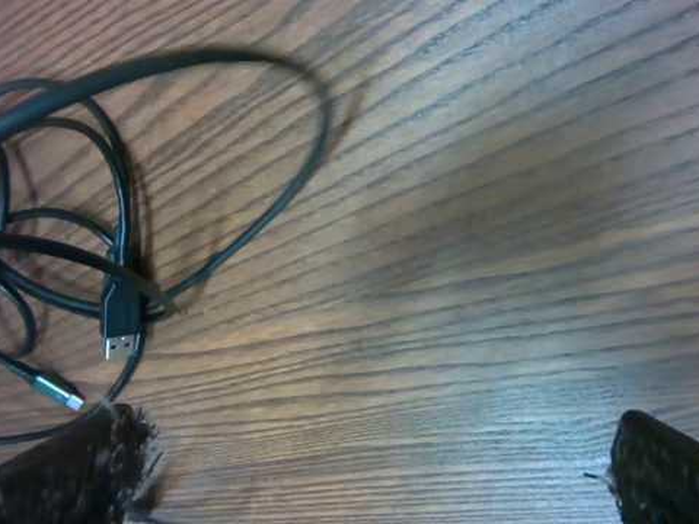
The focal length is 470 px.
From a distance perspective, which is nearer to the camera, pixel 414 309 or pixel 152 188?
pixel 414 309

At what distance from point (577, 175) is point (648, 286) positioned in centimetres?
4.9

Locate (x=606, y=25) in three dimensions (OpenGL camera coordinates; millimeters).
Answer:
(86, 79, -150)

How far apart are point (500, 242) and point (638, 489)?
0.111 metres

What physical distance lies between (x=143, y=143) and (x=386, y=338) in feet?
0.471

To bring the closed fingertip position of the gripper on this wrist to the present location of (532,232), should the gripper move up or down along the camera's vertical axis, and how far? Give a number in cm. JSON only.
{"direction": "up", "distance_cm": 4.6}

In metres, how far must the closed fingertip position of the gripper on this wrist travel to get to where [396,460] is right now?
0.145

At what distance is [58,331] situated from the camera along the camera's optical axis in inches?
11.02

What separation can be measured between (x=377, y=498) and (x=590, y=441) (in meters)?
0.107

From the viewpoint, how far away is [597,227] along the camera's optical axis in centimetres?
16.7

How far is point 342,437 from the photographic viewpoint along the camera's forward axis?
0.233 m

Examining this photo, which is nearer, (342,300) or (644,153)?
(644,153)

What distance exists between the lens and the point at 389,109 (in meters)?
0.182

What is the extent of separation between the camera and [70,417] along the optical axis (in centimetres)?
29.7

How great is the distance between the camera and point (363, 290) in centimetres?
20.7

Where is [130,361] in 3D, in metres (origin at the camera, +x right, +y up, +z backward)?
(-0.117, -0.054, -0.263)

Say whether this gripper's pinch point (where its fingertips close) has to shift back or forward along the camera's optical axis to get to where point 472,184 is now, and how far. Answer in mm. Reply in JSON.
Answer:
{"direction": "forward", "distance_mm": 84}

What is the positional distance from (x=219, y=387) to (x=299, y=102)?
0.491 ft

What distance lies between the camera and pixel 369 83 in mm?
182

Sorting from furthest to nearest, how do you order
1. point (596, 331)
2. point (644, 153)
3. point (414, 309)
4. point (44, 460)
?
point (414, 309) > point (596, 331) > point (644, 153) > point (44, 460)

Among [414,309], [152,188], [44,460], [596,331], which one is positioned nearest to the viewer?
[44,460]

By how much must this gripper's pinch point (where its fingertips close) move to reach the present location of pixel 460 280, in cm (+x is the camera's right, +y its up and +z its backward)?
(3.8, 2.7, -9.6)

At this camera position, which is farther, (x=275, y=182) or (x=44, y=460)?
(x=275, y=182)

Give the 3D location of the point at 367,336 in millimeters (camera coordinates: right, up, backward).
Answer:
(9, -34, -213)

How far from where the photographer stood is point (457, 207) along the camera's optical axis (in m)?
0.183

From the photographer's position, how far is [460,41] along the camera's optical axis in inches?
6.57

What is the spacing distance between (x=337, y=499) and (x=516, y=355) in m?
0.125
